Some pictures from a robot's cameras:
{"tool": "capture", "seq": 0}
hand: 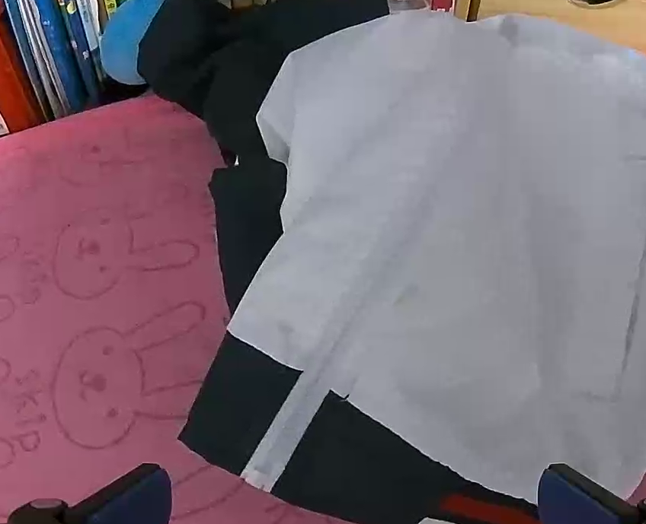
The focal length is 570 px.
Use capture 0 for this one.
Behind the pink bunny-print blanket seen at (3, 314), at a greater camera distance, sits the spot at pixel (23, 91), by 2.5 inches.
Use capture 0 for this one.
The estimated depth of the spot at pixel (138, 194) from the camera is 14.2 inches.
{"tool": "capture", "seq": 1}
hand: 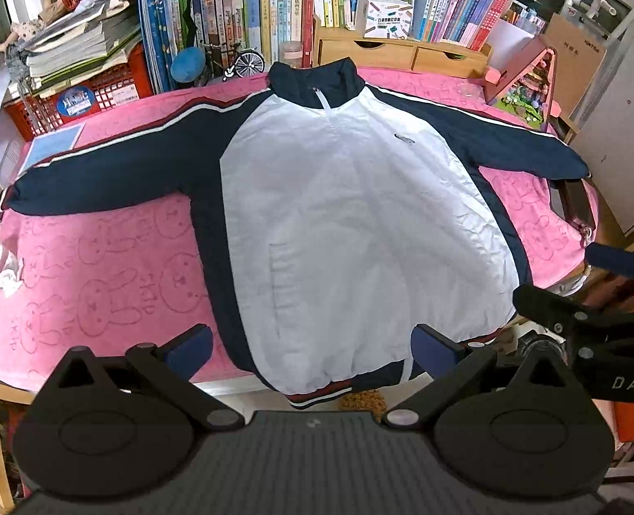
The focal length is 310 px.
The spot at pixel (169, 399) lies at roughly 2.5 inches from the camera.
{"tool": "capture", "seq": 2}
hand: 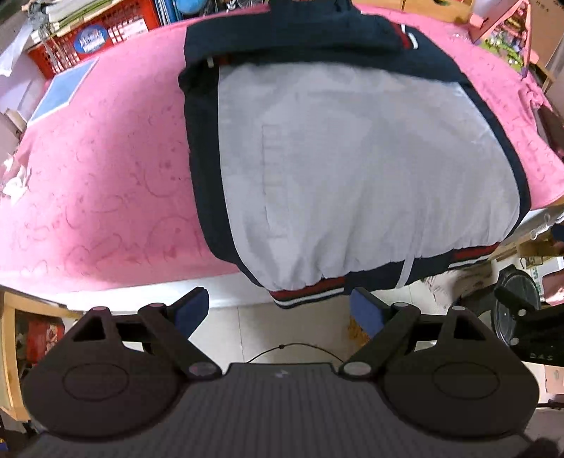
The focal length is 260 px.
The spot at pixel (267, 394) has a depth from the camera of 1.9 inches.
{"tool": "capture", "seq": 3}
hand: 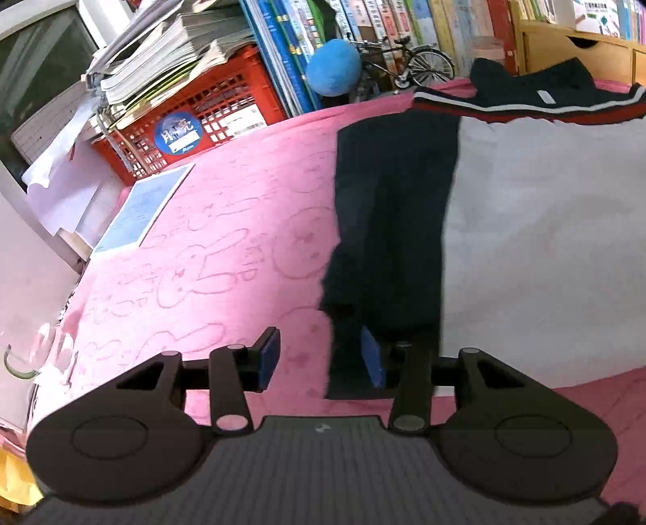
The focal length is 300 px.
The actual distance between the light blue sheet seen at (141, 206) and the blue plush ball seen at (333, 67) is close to 13.2 inches.
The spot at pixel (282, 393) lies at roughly 6.1 inches from the camera.
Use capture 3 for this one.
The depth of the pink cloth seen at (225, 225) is 10.8 inches.
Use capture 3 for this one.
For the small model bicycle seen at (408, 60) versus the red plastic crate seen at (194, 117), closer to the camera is the small model bicycle.
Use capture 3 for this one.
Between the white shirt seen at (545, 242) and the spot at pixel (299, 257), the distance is 6.5 inches.
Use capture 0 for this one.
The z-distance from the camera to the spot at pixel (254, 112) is 12.7 inches.
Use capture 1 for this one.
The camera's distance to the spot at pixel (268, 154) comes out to 15.7 inches.
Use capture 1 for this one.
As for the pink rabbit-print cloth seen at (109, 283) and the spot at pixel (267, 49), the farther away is the spot at pixel (267, 49).
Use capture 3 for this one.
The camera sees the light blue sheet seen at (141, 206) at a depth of 15.4 inches.
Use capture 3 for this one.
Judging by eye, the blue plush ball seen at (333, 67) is 11.4 inches from the camera.
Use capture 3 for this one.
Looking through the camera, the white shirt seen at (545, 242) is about 5.6 inches away.
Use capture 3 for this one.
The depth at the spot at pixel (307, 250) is 8.6 inches.
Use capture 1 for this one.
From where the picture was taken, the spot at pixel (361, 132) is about 17.4 inches away.
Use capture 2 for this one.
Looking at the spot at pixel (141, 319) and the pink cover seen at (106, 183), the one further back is the pink cover seen at (106, 183).
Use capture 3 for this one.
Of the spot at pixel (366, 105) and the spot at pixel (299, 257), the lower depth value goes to the spot at pixel (299, 257).
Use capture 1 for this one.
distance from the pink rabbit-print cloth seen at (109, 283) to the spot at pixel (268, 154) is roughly 10.5 inches
